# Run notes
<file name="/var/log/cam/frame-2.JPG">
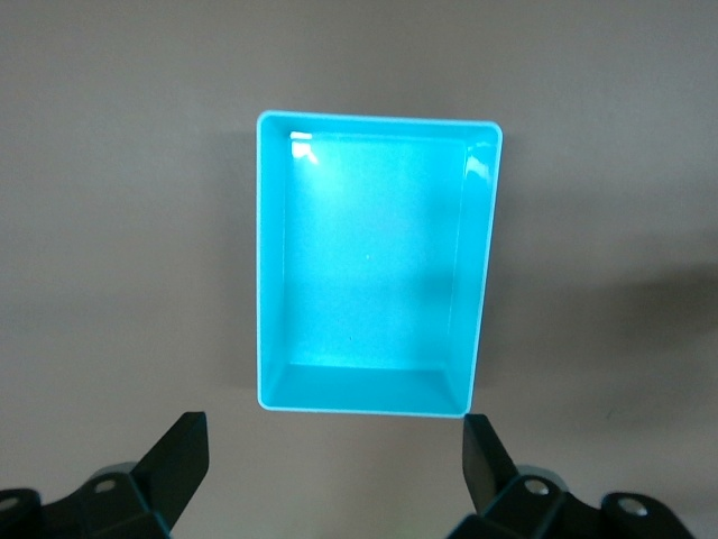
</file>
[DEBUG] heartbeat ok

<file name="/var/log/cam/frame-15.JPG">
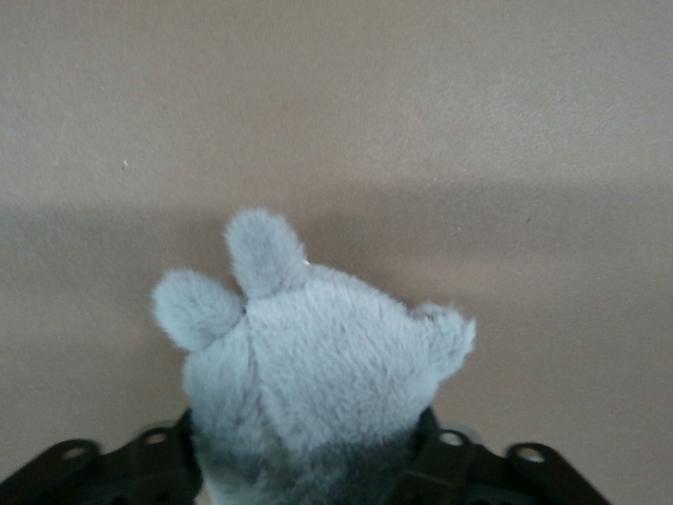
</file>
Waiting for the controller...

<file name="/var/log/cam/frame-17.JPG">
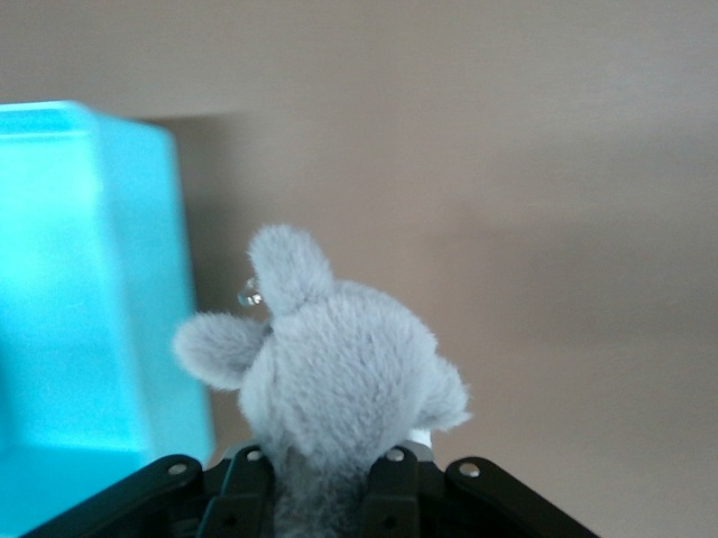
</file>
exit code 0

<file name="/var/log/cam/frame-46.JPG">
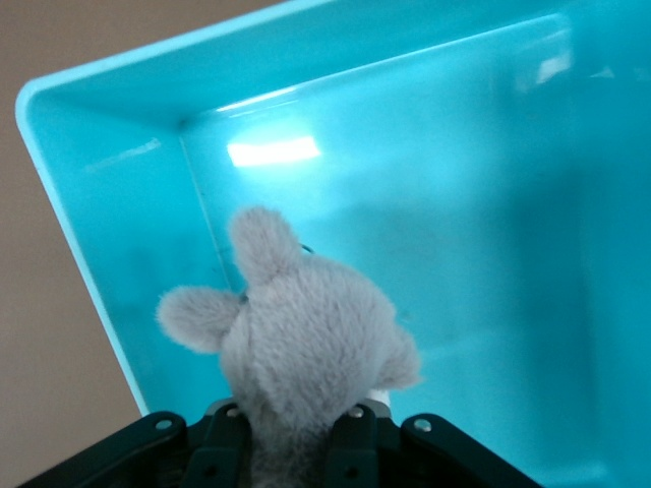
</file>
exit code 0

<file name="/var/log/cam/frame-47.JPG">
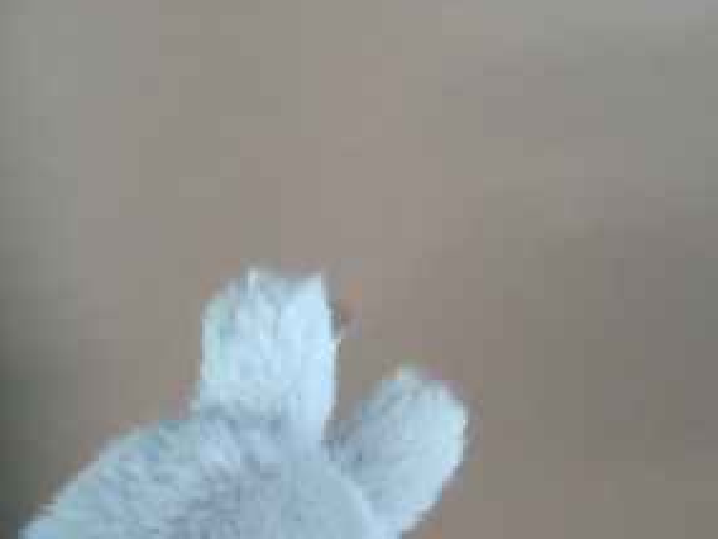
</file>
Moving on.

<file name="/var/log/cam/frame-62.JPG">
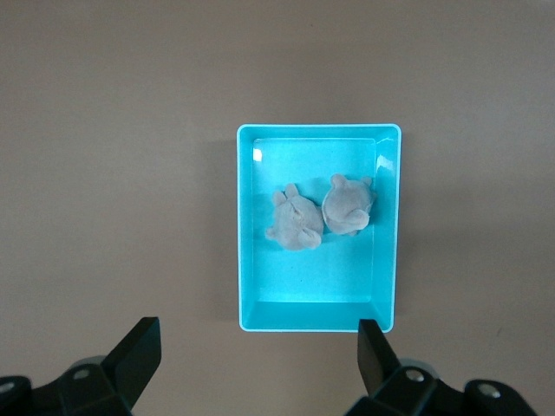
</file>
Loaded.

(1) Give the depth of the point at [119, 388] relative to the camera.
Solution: About 117 millimetres.
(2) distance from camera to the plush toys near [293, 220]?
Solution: 543 millimetres, roughly.
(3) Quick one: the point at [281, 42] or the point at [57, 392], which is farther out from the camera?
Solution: The point at [281, 42] is the more distant one.
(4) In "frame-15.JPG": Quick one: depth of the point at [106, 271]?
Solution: I'd say 151 millimetres.
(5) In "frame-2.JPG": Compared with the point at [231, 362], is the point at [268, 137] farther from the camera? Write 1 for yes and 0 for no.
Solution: 0
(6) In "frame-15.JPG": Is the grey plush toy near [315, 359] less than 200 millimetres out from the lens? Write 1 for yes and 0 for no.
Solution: 1
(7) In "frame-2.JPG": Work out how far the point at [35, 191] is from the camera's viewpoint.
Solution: Estimated at 533 millimetres.
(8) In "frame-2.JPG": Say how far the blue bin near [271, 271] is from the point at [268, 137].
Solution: Approximately 147 millimetres.
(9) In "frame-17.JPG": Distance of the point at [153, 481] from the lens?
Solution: Its depth is about 107 millimetres.
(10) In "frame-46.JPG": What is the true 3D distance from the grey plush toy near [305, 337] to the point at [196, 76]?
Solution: Just about 120 millimetres.
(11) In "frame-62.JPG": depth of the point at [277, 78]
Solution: Estimated at 586 millimetres.
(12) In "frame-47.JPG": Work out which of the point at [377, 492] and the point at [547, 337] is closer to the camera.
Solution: The point at [377, 492], by the look of it.
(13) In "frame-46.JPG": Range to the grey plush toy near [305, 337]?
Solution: The grey plush toy near [305, 337] sits about 115 millimetres away.
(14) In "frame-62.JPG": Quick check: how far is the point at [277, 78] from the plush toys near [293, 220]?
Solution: Straight line: 253 millimetres.
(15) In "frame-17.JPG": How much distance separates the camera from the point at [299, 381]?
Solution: It's 119 millimetres away.
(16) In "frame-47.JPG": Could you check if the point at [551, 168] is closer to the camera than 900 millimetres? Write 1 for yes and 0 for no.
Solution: 1
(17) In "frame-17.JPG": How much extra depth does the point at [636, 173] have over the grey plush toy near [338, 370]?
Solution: By about 185 millimetres.
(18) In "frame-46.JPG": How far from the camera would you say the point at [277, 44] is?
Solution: Around 150 millimetres.
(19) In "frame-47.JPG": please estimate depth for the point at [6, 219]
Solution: About 363 millimetres.
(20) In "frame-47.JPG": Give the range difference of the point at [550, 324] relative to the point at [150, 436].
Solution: The point at [550, 324] is farther by 255 millimetres.
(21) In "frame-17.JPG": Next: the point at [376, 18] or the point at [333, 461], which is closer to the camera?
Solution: The point at [333, 461] sits closer.
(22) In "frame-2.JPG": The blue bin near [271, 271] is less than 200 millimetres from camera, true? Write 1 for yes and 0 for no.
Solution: 0
